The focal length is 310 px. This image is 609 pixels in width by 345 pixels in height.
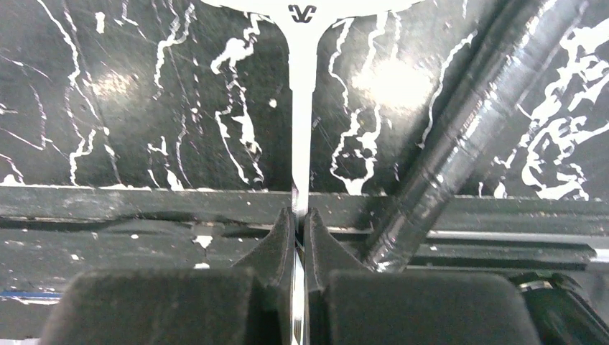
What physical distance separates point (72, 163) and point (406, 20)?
19.5cm

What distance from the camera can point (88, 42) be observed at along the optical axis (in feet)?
0.478

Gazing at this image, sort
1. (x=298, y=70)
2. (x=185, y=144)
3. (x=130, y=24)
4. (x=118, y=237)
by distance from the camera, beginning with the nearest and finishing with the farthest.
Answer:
(x=298, y=70) < (x=130, y=24) < (x=185, y=144) < (x=118, y=237)

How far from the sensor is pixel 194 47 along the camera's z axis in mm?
146

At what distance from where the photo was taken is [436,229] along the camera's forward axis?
7.86 inches

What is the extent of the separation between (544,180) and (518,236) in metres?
0.047

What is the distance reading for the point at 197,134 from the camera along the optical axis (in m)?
0.167

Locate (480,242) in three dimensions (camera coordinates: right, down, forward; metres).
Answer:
(0.116, 0.044, 0.203)

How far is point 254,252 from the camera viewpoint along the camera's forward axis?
3.59 inches

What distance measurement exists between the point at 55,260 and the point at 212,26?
0.675 feet

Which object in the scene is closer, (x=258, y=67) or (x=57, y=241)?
(x=258, y=67)

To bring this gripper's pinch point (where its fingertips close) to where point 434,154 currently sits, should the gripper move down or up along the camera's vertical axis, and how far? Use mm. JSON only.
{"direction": "up", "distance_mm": 30}

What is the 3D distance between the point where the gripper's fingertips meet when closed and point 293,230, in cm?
3.6

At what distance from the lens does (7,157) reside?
6.99 inches

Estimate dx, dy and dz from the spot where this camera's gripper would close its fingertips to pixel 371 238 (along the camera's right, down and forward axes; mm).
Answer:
(41, 17, 36)

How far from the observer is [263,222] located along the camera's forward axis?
199 millimetres

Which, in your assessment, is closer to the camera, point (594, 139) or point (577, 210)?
point (594, 139)

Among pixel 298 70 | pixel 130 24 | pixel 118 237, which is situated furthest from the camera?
pixel 118 237

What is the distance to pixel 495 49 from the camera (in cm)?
12.9

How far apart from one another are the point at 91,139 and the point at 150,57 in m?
0.061

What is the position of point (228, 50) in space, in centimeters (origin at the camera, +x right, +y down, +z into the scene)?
(-3.6, -5.9, 14.6)

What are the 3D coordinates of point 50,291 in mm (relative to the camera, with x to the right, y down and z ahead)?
(-196, 89, 236)

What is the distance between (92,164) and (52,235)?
7.7 cm

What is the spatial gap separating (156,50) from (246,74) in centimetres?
4.4

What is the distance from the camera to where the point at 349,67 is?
0.484 feet

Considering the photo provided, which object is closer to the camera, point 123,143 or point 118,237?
point 123,143

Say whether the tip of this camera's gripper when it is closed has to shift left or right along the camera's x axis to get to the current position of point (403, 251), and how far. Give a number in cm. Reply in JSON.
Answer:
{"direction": "right", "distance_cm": 5.7}
